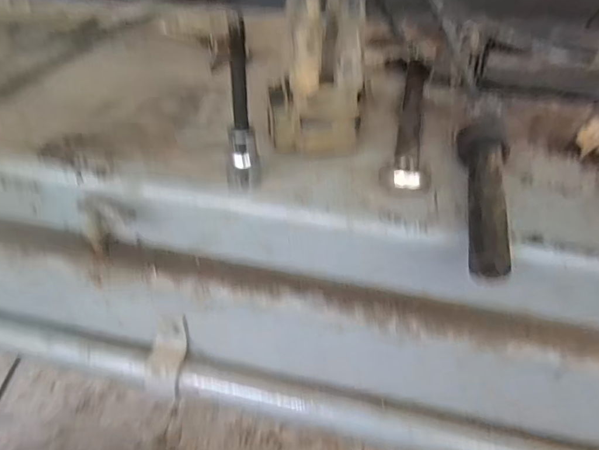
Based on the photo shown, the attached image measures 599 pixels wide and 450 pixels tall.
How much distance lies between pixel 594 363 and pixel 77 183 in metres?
0.341

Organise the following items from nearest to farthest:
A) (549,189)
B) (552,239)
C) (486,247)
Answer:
(486,247)
(552,239)
(549,189)

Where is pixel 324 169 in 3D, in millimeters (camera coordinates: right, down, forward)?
(17, -38, 306)

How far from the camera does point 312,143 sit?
0.998ft

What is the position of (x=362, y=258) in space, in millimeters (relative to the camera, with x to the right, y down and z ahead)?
(40, 22, 279)

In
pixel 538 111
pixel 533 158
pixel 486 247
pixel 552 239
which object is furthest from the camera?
pixel 538 111

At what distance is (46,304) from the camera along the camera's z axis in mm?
336

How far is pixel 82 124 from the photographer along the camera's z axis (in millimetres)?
343

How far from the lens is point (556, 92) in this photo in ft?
1.391

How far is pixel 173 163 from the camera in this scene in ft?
0.999

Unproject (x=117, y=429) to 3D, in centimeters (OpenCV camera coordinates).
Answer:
(-65.4, 73.4, 150.5)

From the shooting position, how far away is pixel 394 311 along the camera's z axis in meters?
0.278

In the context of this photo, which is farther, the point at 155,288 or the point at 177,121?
the point at 177,121

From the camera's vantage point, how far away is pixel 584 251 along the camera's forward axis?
249mm

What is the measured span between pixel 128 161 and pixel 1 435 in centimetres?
168.1

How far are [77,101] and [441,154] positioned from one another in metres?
0.306

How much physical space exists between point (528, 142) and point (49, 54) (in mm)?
481

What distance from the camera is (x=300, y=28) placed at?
0.923 feet

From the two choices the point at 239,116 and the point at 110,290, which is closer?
the point at 239,116

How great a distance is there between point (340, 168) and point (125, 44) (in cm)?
34.2

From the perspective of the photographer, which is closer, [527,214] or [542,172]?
[527,214]

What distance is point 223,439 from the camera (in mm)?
1524

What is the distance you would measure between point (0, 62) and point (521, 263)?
0.514 meters
